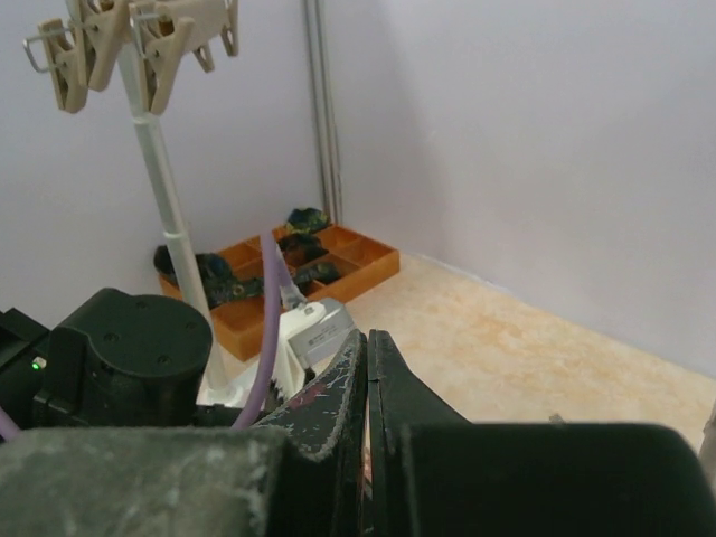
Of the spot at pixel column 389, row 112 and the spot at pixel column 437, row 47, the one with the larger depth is the spot at pixel column 389, row 112.
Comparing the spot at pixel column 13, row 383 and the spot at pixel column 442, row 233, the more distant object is the spot at pixel column 442, row 233.
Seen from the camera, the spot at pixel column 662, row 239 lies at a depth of 61.2 centimetres.
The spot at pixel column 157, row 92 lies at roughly 27.1 centimetres from the camera.
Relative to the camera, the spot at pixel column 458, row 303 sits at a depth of 81.4 centimetres.
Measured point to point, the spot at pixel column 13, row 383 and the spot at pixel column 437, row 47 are 70.8 centimetres apart.
